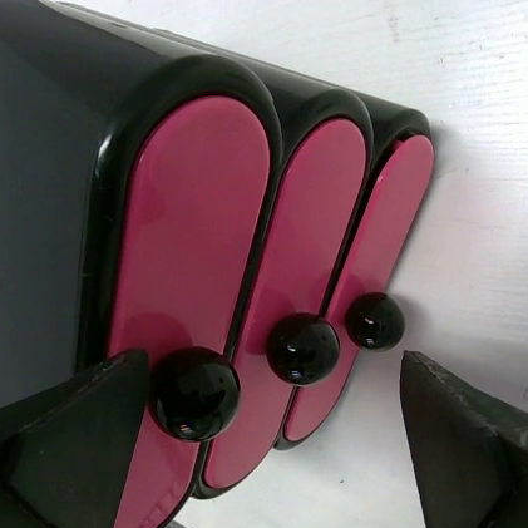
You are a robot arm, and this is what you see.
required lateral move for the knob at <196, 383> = left
